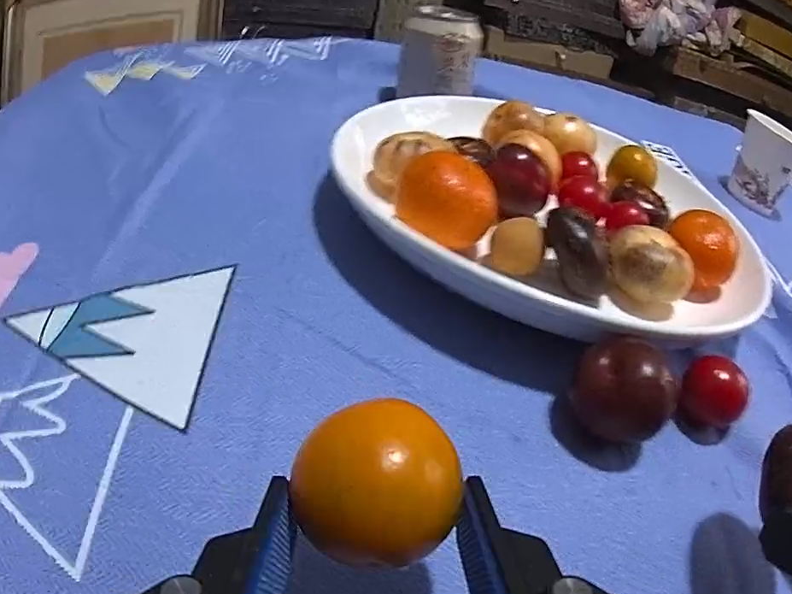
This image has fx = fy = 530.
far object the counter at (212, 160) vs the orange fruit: the counter
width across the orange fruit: 0.037m
